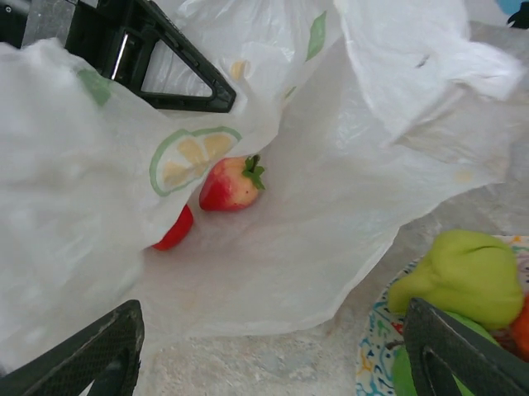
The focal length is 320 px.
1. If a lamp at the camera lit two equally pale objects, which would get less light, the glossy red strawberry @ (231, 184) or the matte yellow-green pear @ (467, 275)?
The glossy red strawberry.
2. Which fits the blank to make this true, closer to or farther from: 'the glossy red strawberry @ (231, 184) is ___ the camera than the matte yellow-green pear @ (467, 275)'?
Farther from.
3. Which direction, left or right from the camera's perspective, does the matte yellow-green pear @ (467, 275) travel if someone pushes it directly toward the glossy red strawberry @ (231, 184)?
Left.
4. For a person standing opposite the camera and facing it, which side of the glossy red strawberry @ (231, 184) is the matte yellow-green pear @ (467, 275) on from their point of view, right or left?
Left.
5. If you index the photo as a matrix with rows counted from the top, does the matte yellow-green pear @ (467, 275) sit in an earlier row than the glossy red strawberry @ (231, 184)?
No.
